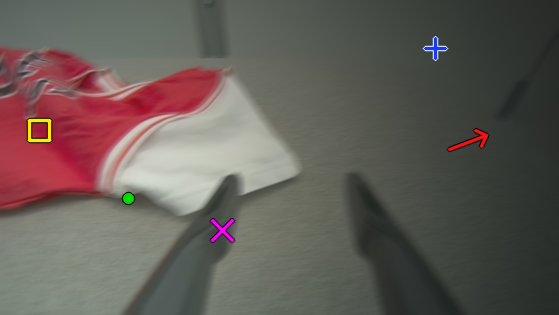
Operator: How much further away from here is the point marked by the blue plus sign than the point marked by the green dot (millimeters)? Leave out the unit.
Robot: 495
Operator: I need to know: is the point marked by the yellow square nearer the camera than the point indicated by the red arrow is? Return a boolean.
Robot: True
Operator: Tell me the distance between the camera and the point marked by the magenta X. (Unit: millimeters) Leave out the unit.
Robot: 85
